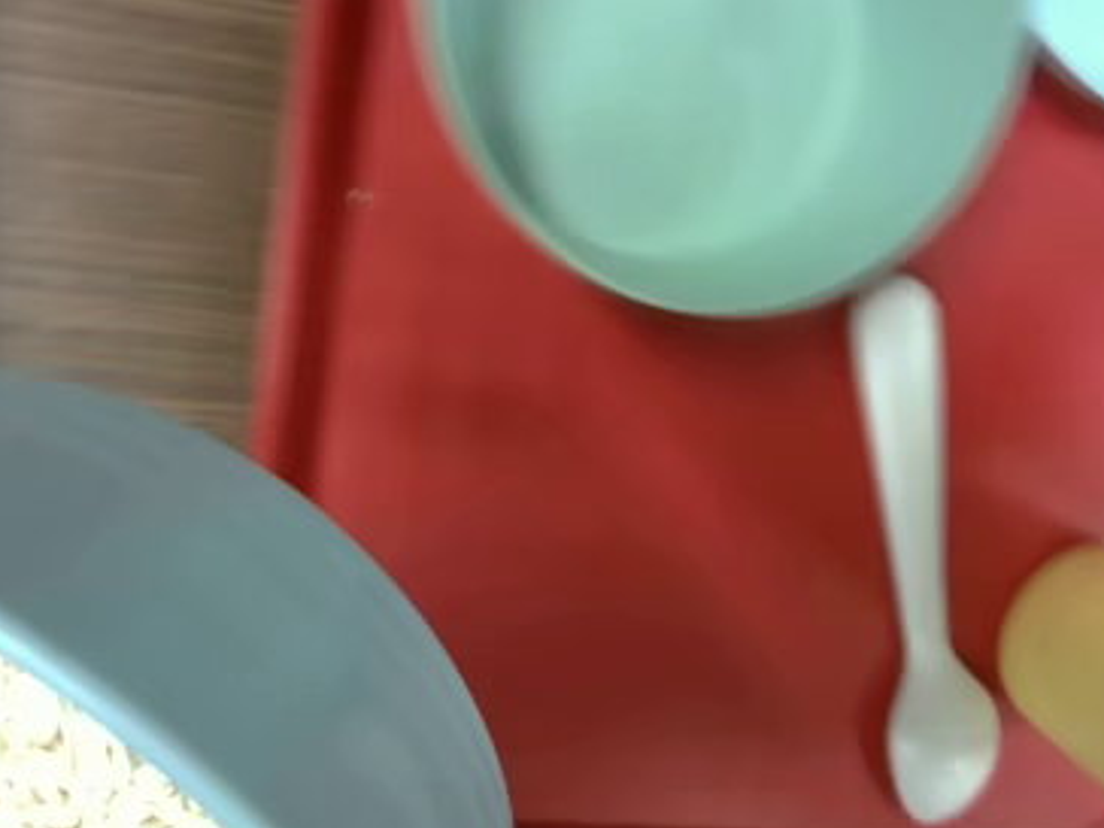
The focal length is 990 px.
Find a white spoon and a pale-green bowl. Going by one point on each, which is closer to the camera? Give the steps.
White spoon: pixel (947, 711), depth ≈ 27.3 cm
Pale-green bowl: pixel (723, 141), depth ≈ 22.9 cm
Comparison: 22.9 < 27.3
Answer: pale-green bowl
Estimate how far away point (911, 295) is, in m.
0.24
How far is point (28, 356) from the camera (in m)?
0.22
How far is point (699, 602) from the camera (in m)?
0.26
